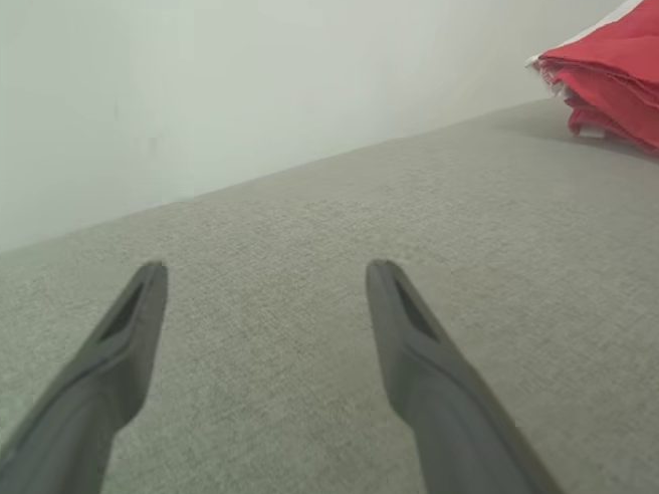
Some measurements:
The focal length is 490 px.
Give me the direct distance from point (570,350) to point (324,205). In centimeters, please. 15.1 centimetres
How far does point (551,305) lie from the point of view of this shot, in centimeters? 19.3 centimetres
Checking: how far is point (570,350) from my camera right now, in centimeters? 17.1 centimetres
